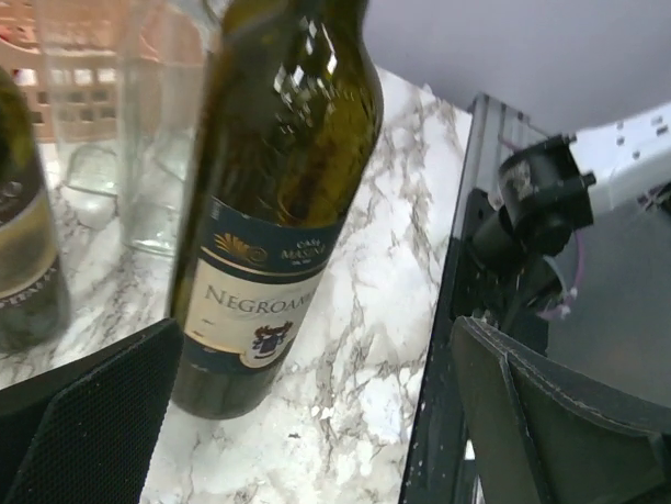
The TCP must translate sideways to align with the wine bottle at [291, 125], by 9 millimeters left.
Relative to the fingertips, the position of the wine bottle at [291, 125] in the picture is higher.
